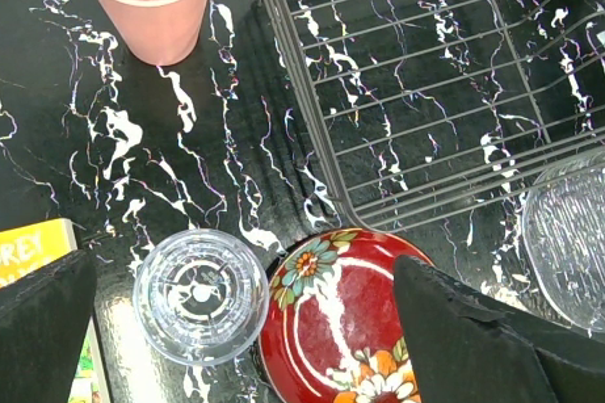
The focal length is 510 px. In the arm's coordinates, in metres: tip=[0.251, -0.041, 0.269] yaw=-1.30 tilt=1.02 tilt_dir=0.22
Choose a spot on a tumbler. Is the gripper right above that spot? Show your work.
Tumbler: pixel (201, 297)
Spot straight below the gripper: (219, 271)
Error right in the image: about -0.013 m
Error up in the image: about -0.020 m
Image right, in the arm's axes = (cos(yaw), sin(yaw)) = (cos(-1.30), sin(-1.30)) = (0.267, -0.964)
Image up, in the arm's axes = (-sin(yaw), cos(yaw)) = (0.964, 0.267)
Move = error right * image right + error up * image up = -0.013 * (0.267, -0.964) + (-0.020) * (0.964, 0.267) = (-0.023, 0.007) m
Target = tip + move = (0.251, -0.041) + (-0.023, 0.007) = (0.228, -0.034) m
Distance to move = sqrt((-0.023)^2 + 0.007^2) = 0.024 m
Lined up (within 0.02 m)? 0.024 >= 0.02, so no
